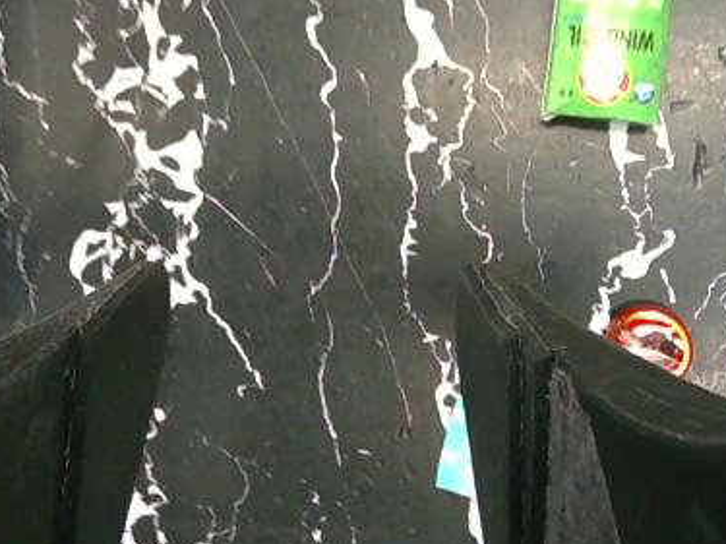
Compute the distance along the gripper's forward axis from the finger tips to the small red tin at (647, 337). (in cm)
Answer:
3 centimeters
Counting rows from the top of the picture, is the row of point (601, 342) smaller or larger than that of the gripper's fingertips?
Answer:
larger
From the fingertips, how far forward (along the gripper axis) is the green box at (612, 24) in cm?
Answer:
10 centimeters
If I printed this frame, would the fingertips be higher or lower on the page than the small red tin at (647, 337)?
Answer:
higher
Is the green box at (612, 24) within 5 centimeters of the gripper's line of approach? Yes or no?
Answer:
no
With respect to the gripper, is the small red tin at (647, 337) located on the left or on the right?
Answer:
right
